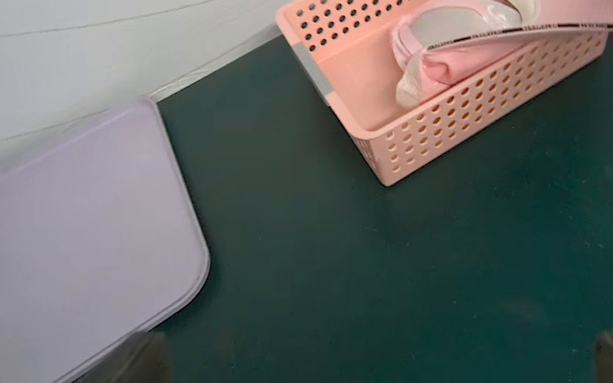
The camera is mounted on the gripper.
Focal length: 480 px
The distance from the camera to the surface at [71, 37] comes out to 53 cm.
The surface at [78, 144] sits deeper in the scene than the surface at [191, 381], by 18 cm.
From the surface at [457, 356] to the surface at [235, 368] it is 16 cm.
